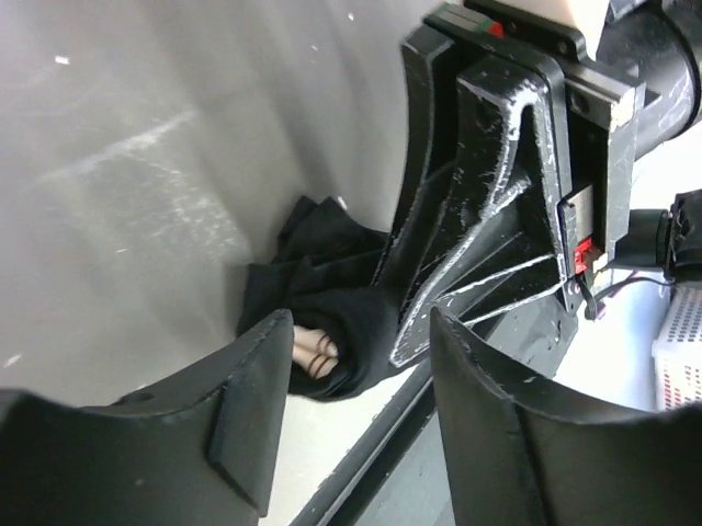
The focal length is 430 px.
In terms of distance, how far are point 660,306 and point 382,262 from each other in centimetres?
71.6

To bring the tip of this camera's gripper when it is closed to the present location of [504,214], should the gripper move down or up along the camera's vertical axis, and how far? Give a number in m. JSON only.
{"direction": "up", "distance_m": 0.037}

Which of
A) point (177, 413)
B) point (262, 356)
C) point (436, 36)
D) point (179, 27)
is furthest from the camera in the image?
point (179, 27)

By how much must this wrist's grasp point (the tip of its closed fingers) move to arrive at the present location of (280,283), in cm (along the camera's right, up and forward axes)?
(-3.2, 1.1, 2.5)

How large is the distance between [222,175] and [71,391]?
92 mm

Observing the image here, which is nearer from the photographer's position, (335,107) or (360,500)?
(335,107)

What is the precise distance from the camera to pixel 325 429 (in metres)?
0.22

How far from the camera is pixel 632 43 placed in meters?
0.13

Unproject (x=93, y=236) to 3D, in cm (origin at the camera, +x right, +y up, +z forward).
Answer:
(-8.6, 0.9, 13.9)

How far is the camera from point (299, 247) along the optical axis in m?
0.19

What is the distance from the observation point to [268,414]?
0.11m

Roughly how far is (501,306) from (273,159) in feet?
0.38

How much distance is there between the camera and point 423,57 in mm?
129

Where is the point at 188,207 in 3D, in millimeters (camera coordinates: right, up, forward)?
(-63, 21, 160)

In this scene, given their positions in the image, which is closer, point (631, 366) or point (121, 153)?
point (121, 153)

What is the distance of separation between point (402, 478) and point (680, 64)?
0.25 m

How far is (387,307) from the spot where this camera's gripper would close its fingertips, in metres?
0.02

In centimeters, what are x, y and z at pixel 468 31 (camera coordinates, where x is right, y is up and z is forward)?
(3.3, 6.9, 12.6)

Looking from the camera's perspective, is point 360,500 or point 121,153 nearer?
point 121,153

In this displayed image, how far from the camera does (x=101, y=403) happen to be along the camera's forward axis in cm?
14.5

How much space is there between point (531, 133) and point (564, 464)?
0.301 feet

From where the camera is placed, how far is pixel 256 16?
0.566 feet

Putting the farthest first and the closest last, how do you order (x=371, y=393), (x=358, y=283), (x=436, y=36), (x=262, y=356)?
(x=371, y=393)
(x=358, y=283)
(x=436, y=36)
(x=262, y=356)

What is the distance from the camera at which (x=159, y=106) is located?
15.0cm

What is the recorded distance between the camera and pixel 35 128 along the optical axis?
4.98 inches

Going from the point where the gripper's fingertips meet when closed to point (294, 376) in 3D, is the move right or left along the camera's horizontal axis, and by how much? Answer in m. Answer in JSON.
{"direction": "left", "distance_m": 0.024}

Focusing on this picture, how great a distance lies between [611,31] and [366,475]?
0.25 metres
